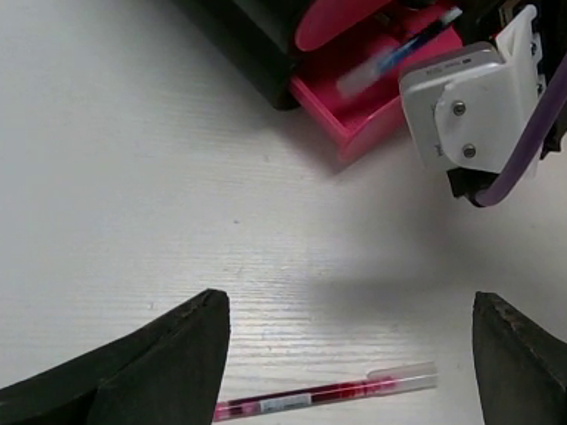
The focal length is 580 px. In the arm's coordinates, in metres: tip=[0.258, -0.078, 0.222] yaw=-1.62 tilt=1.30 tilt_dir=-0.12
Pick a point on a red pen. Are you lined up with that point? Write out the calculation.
Red pen: at (329, 394)
Going straight down, the gripper lands at: (269, 406)
Gap right in the picture ≈ 0.035 m
Gap up in the picture ≈ 0.008 m
Picture right, in the arm's axes = (cos(yaw), sin(yaw)) = (cos(-1.62), sin(-1.62)) = (-0.049, -0.999)
Picture up, in the arm's axes = (-sin(yaw), cos(yaw)) = (0.999, -0.049)
Move = gap right × picture right + gap up × picture up = 0.035 × (-0.049, -0.999) + 0.008 × (0.999, -0.049) = (0.006, -0.035) m
Target = tip + move = (0.258, -0.078) + (0.006, -0.035) = (0.264, -0.113) m
Distance to move = √(0.006² + (-0.035)²) = 0.036 m
Lined up (within 0.02 m)? 0.036 ≥ 0.02, so no
